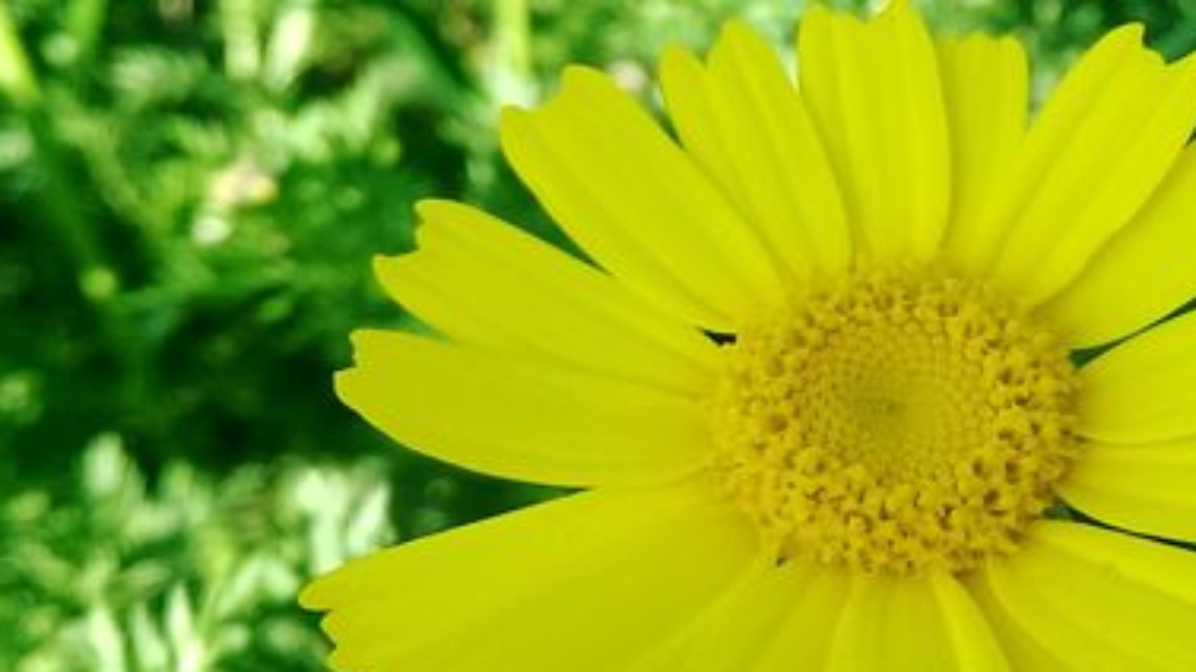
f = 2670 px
measured depth of pixel (480, 248):
12.3 centimeters
est. distance the flower disc florets at (896, 423) to the yellow petal at (528, 626):
2.0 centimeters
depth of the yellow petal at (528, 626):
11.5 centimeters
range to the flower disc florets:
12.3 centimeters
